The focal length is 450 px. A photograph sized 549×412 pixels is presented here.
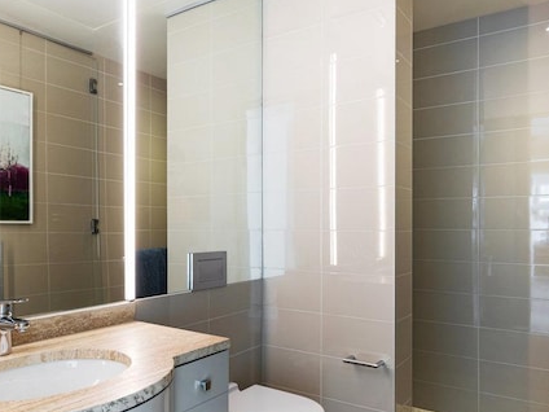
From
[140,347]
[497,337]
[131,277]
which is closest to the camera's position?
[140,347]

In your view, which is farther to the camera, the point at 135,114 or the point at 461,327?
the point at 461,327

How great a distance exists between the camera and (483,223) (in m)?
2.78

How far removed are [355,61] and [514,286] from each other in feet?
5.33

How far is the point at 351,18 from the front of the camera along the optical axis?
7.00 feet

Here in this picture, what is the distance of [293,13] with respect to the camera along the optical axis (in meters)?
2.32

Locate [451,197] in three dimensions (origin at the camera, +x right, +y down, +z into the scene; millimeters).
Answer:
(1086, -46, 2879)

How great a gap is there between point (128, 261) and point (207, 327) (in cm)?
52

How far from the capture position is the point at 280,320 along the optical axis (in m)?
2.29

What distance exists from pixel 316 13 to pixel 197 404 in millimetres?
1840

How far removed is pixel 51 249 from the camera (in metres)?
1.48

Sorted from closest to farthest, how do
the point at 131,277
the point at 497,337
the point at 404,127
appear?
the point at 131,277
the point at 404,127
the point at 497,337

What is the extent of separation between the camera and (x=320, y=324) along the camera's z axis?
7.09ft

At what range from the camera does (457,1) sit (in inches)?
104

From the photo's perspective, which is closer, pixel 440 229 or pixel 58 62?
pixel 58 62

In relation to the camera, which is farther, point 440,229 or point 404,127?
point 440,229

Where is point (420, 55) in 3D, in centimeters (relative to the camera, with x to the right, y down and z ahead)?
(92, -96, 301)

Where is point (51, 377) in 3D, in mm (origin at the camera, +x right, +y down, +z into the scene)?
(-660, 507, 1242)

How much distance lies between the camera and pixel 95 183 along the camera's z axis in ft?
5.36

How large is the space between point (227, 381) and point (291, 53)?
1612 mm

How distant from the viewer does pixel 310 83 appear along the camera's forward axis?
2.24 m

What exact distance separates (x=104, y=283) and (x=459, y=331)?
2199mm

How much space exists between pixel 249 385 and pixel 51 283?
1.18 meters
